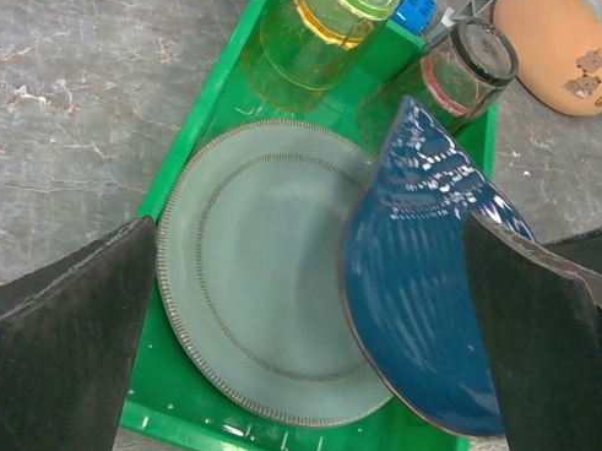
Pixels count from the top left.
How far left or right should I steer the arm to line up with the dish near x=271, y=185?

From here, 3.1cm left.

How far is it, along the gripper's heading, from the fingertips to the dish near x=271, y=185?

16.2cm from the fingertips.

